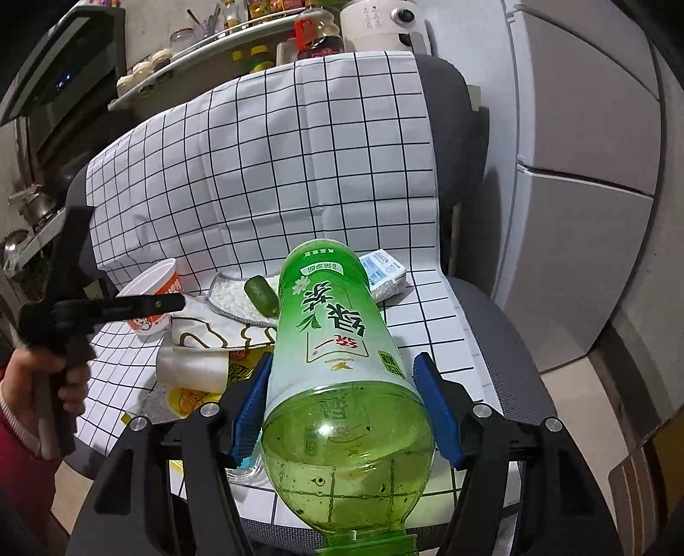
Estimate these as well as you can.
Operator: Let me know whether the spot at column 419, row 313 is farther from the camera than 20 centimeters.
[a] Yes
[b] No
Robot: a
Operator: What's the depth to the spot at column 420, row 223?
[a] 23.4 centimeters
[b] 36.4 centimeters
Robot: b
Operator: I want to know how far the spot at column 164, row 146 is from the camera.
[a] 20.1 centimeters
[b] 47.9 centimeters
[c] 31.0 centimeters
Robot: c
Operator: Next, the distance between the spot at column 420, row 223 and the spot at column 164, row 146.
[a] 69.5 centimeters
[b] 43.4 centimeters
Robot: b
